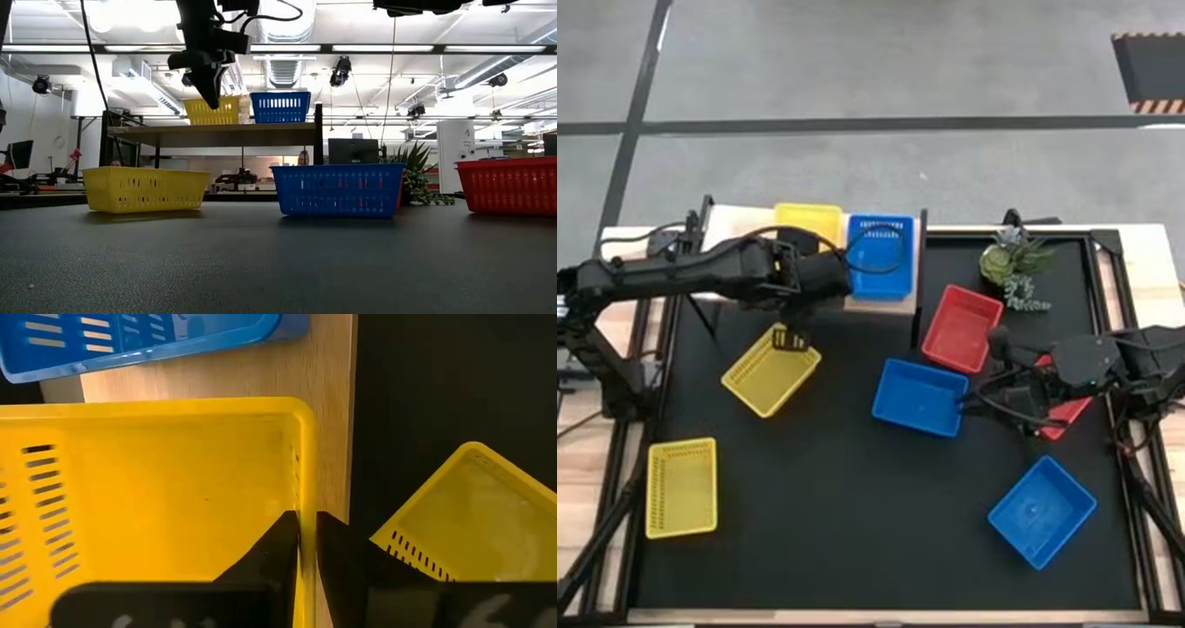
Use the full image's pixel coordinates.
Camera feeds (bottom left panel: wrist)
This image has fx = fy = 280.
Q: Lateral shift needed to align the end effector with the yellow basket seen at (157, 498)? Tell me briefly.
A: About 84 millimetres left, I think.
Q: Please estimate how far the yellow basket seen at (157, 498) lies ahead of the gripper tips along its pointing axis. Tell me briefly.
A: 56 millimetres.
